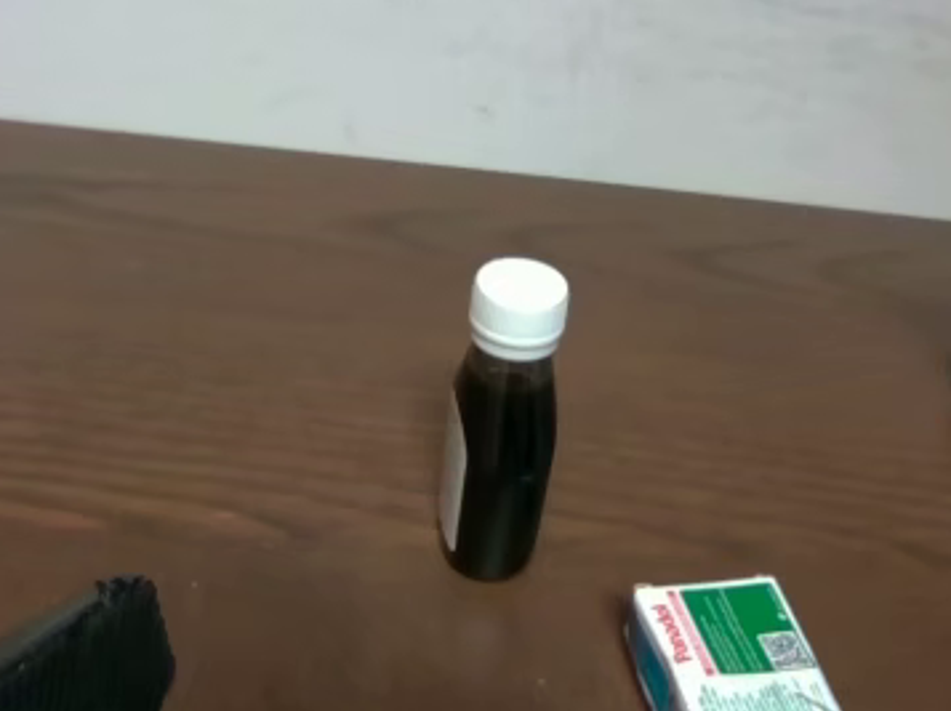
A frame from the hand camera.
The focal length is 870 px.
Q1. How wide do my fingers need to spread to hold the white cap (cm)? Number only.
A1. 2.8

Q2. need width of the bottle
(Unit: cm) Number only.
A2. 3.4

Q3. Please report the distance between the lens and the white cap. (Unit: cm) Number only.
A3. 25.8

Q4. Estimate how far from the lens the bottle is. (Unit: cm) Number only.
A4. 27.6

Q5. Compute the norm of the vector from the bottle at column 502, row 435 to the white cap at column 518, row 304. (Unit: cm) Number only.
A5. 4.6

